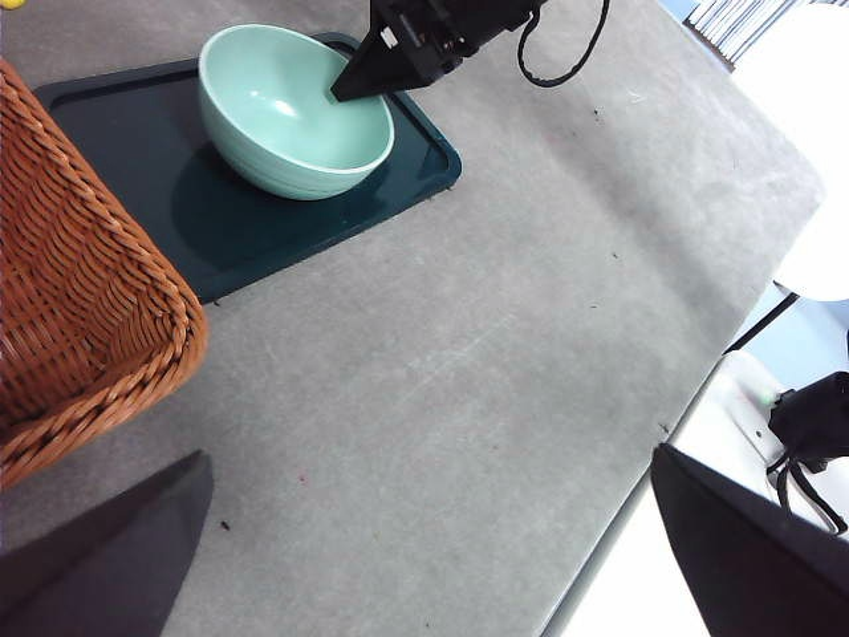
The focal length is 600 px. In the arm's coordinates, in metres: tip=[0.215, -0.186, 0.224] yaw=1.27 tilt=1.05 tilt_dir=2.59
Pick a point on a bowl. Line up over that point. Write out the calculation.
Bowl: pixel (299, 142)
Where the gripper would land: (266, 633)
Gap right in the picture ≈ -0.030 m (measured parallel to the ground, though from here the point appears right of the landing spot)
Gap up in the picture ≈ 0.302 m
Picture right, in the arm's axes = (cos(yaw), sin(yaw)) = (cos(1.27), sin(1.27)) = (0.296, 0.955)
Picture up, in the arm's axes = (-sin(yaw), cos(yaw)) = (-0.955, 0.296)
Move = gap right × picture right + gap up × picture up = -0.030 × (0.296, 0.955) + 0.302 × (-0.955, 0.296) = (-0.297, 0.061) m
Target = tip + move = (0.215, -0.186) + (-0.297, 0.061) = (-0.082, -0.125) m
Distance to move = √((-0.297)² + 0.061²) = 0.303 m
Lined up before moving (within 0.02 m)? 0.303 ≥ 0.02, so no
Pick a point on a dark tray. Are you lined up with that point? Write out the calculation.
Dark tray: pixel (226, 232)
Where the gripper would land: (266, 633)
Gap right in the picture ≈ -0.060 m
Gap up in the picture ≈ 0.211 m
Picture right, in the arm's axes = (cos(yaw), sin(yaw)) = (cos(1.27), sin(1.27)) = (0.296, 0.955)
Picture up, in the arm's axes = (-sin(yaw), cos(yaw)) = (-0.955, 0.296)
Move = gap right × picture right + gap up × picture up = -0.060 × (0.296, 0.955) + 0.211 × (-0.955, 0.296) = (-0.219, 0.005) m
Target = tip + move = (0.215, -0.186) + (-0.219, 0.005) = (-0.004, -0.181) m
Distance to move = √((-0.219)² + 0.005²) = 0.219 m
Lined up (within 0.02 m)? 0.219 ≥ 0.02, so no
